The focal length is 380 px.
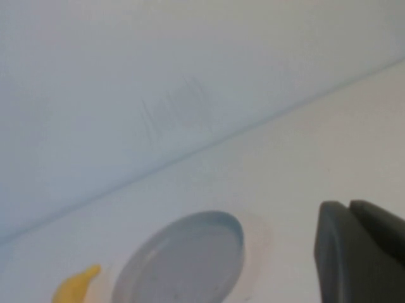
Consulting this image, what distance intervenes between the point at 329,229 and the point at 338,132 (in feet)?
1.743

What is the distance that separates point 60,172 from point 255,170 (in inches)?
16.73

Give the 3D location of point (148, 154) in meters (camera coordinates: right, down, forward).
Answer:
(-0.108, -0.011, 0.795)

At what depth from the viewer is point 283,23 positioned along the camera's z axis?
0.691 meters

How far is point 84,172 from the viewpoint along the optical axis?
810 mm

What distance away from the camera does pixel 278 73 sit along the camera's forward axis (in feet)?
2.406

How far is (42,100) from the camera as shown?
0.728 meters

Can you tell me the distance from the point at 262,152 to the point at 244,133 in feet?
0.389

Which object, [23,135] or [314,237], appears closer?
[314,237]

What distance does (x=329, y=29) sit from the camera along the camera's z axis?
0.703 meters

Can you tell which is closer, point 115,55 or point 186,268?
point 186,268

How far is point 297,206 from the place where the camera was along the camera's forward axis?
491mm

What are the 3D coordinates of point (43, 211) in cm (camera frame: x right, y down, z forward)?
(-34.6, 11.5, 85.1)

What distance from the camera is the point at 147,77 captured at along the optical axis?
71.8 cm

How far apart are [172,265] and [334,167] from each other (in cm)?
25.5

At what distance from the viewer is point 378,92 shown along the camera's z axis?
2.150 ft

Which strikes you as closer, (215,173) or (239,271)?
(239,271)
